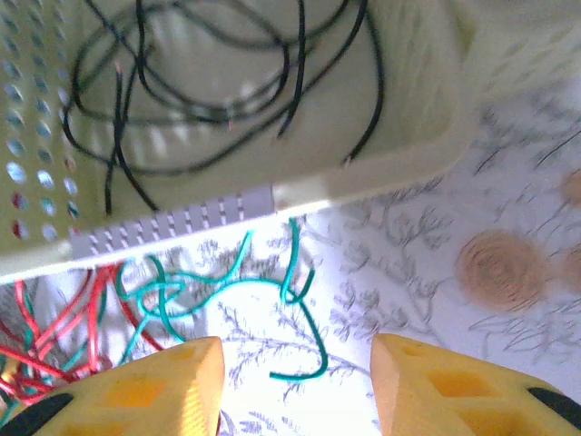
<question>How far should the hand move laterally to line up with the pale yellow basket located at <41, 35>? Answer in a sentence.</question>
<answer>The side-to-side move that centers the gripper on the pale yellow basket located at <41, 35> is 15 centimetres left.</answer>
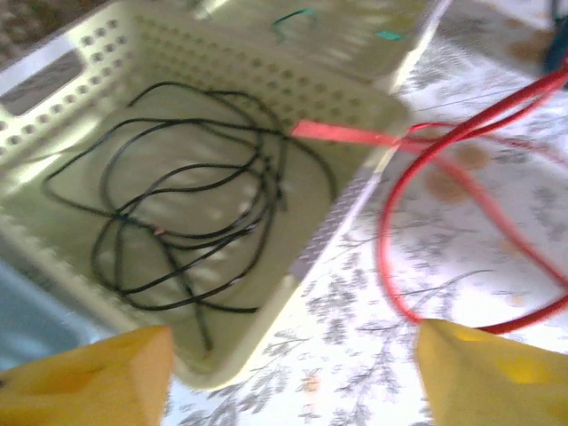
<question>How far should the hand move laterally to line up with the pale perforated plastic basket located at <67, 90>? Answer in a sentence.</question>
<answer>The side-to-side move that centers the gripper on the pale perforated plastic basket located at <67, 90> is 20 centimetres left.</answer>
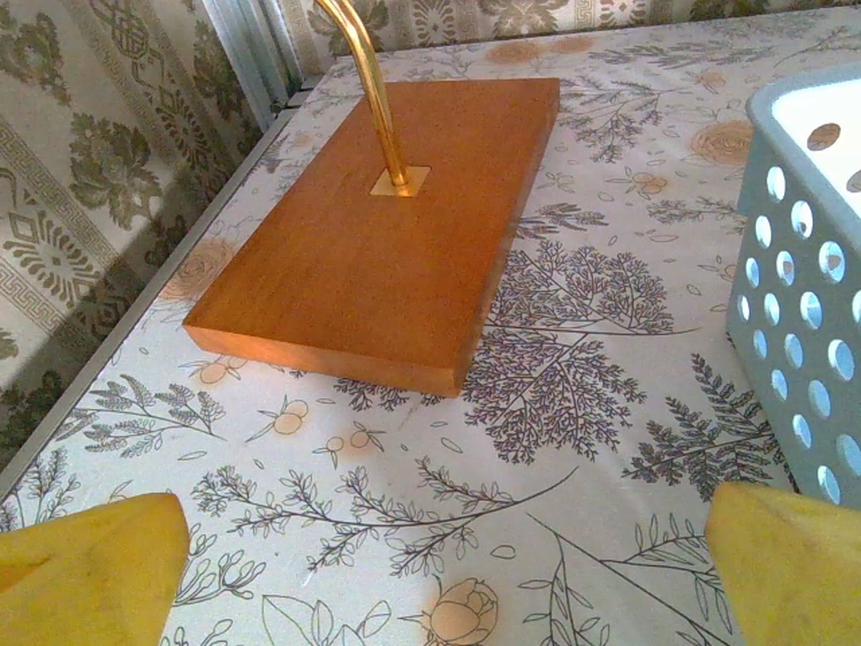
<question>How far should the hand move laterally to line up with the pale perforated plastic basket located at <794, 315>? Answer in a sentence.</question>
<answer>The side-to-side move that centers the gripper on the pale perforated plastic basket is 9 centimetres right.</answer>
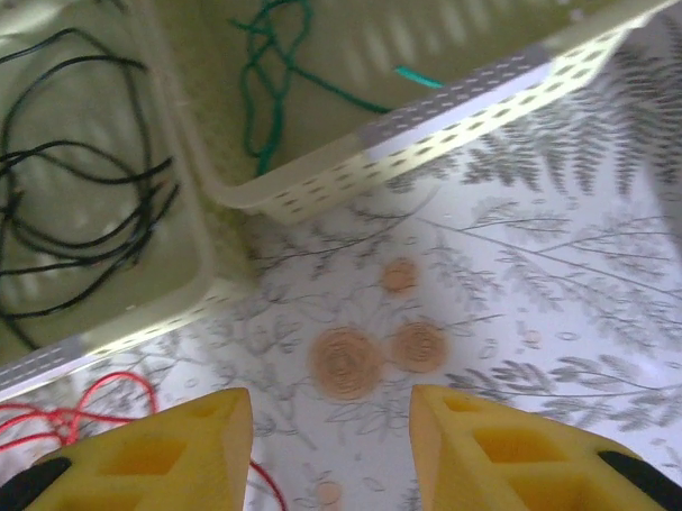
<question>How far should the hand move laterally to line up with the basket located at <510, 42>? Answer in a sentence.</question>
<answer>The side-to-side move that centers the gripper on the basket located at <510, 42> is 11 centimetres right.</answer>
